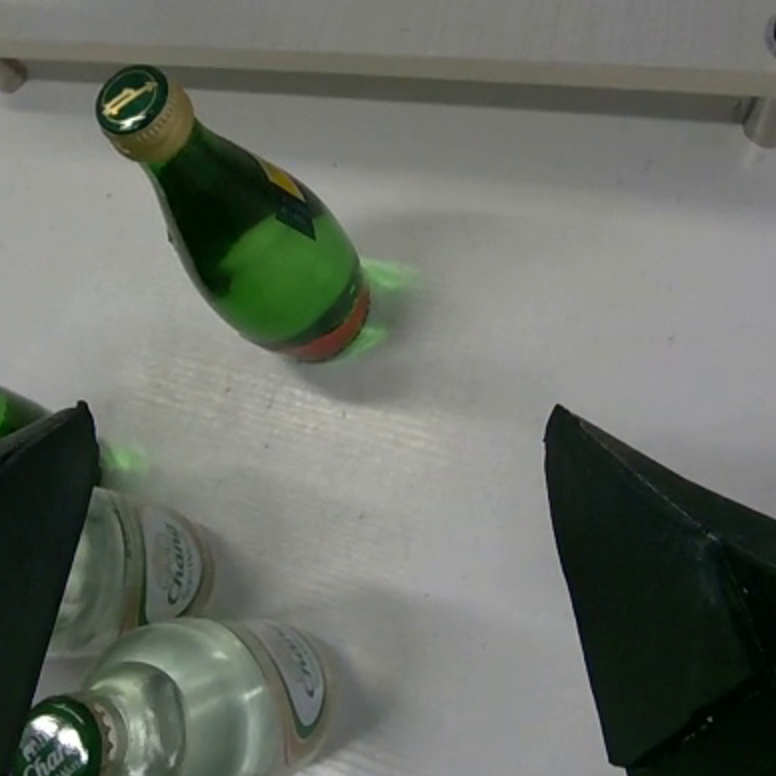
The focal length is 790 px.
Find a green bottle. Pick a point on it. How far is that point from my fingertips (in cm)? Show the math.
Where the fingertips would meet: at (315, 432), depth: about 14.9 cm
Green bottle: at (269, 257), depth: about 29.9 cm
Forward = object depth - fingertip depth = 29.9 - 14.9 = 15.0 cm
Right of the fingertips: about -2.3 cm
Down from the fingertips: about -4.8 cm
Straight-line distance = sqrt(forward^2 + right^2 + down^2) = sqrt(15.0^2 + (-2.3)^2 + (-4.8)^2) = 15.9 cm
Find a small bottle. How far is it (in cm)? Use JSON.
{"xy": [197, 713], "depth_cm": 23.2}
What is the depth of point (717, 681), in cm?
7.8
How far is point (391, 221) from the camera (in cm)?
41.2
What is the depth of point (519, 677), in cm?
32.8
